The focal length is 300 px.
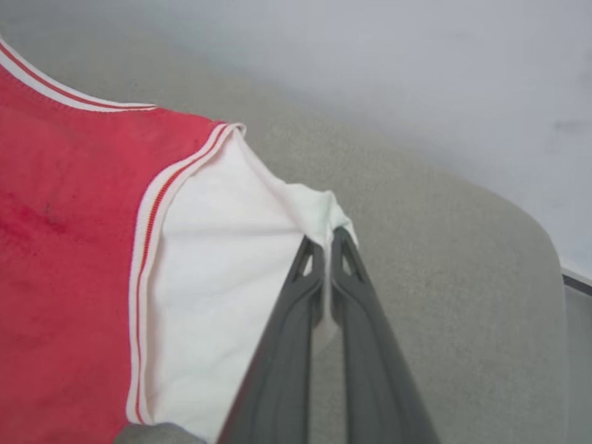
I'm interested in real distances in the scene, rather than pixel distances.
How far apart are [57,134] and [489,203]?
455 millimetres

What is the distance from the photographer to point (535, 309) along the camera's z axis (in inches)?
11.16

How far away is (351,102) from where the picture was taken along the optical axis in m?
0.52

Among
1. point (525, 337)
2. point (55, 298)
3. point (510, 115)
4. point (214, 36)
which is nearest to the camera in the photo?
point (55, 298)

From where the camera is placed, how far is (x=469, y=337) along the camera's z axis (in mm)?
256

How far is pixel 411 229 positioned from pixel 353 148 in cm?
11.2

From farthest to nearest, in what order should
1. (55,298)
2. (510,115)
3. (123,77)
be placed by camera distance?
(510,115)
(123,77)
(55,298)

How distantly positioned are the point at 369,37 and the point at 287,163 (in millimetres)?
260

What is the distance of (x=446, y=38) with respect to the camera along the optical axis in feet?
1.24

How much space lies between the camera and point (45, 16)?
0.37m

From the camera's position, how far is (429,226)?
11.88 inches

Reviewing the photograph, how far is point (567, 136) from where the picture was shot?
0.41m

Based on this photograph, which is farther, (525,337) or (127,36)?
(127,36)

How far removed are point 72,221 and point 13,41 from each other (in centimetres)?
24.5

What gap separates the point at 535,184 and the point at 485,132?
0.15 metres

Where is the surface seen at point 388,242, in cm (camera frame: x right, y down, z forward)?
(8.8, 2.0, 28.3)

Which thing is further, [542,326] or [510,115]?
[510,115]

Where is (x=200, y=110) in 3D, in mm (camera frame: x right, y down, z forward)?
(-100, -117, 324)

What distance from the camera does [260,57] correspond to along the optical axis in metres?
0.52

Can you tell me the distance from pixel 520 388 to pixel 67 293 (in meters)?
0.38

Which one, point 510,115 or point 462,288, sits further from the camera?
point 510,115

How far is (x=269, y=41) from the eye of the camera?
1.601 ft

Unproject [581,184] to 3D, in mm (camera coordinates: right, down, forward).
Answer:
(484, -65, 457)
